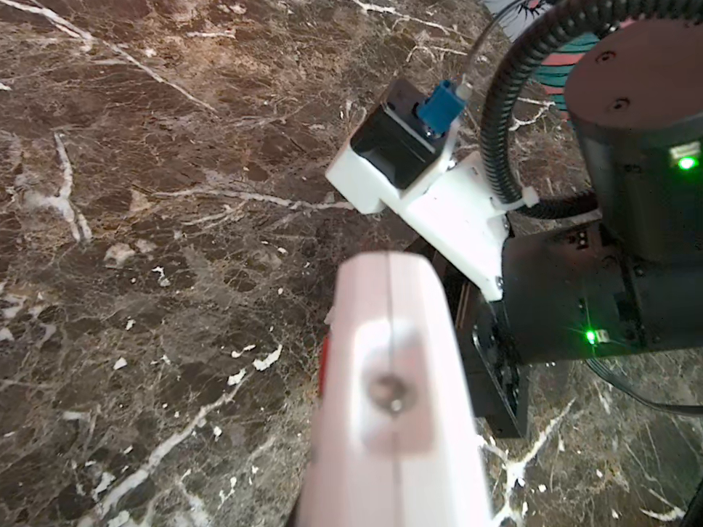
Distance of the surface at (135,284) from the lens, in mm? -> I'd estimate 286 millimeters.
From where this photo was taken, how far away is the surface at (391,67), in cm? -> 51.1 centimeters.
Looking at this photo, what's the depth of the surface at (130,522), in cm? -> Estimated at 24.1 centimeters.
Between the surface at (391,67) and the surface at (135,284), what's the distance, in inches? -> My estimate is 13.7 inches.
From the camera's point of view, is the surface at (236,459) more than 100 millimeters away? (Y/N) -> Y
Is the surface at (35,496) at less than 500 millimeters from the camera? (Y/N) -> Y
